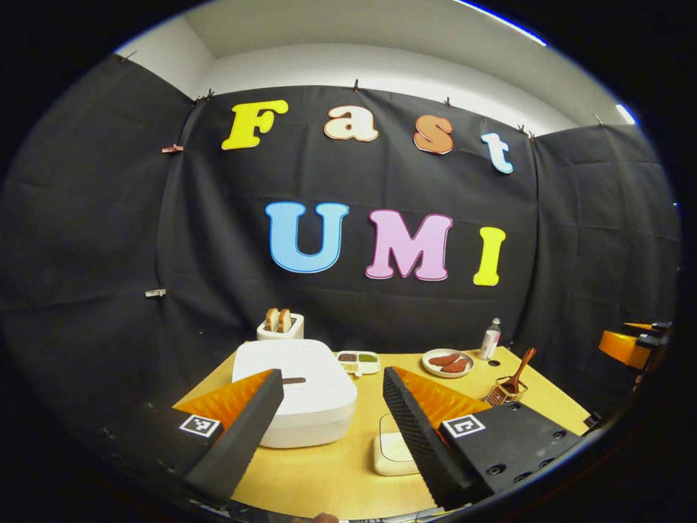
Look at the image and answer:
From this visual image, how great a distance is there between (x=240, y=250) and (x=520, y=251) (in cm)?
130.1

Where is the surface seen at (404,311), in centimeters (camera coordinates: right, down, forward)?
(23.7, 23.6, 94.1)

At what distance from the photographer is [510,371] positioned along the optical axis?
0.625 metres

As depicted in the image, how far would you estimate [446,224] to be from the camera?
0.920 m

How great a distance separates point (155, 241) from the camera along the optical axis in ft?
2.425

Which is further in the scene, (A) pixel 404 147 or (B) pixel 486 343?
(A) pixel 404 147

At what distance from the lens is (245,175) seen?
878 mm

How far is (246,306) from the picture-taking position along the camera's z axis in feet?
2.972

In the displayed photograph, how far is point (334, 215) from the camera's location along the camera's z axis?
924 millimetres

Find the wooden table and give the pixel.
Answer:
(336, 479)

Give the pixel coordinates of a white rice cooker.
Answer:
(300,392)

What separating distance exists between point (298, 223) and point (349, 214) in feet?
0.706

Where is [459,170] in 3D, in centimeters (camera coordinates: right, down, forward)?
(51.7, -47.1, 90.1)

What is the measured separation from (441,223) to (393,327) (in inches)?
21.33

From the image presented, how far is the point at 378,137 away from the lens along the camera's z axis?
2.944 feet

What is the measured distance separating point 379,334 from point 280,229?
0.656 m

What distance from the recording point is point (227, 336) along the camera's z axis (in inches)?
36.00
